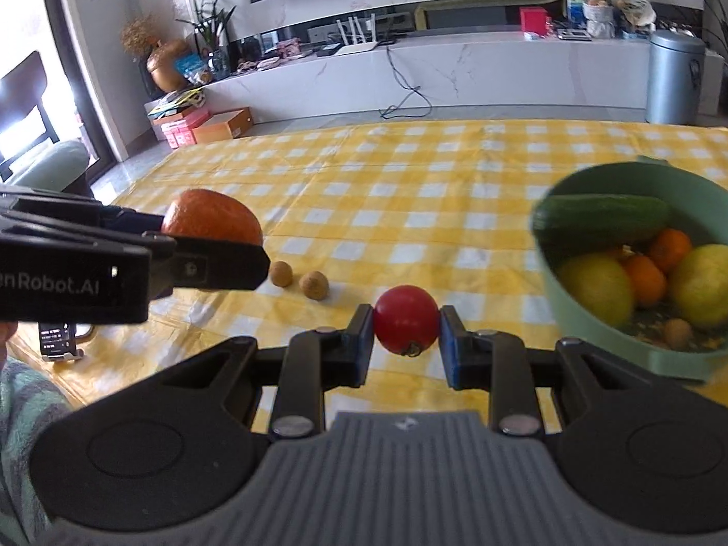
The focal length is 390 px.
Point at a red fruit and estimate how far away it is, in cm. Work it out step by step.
Position in the image: (406, 313)
Opposite edges: (403, 355), (409, 285)
Apparent span = sqrt((409 - 403)^2 + (355 - 285)^2) = 70 px
True span: about 2.6 cm
Depth = focal length * true span / apparent span = 390 * 2.6 / 70 = 14.5 cm
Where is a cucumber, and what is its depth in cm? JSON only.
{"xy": [569, 225], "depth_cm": 22.5}
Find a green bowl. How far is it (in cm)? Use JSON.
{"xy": [710, 213], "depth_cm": 25.6}
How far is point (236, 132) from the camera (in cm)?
198.3
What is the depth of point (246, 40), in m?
2.094
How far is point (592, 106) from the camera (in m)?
1.592
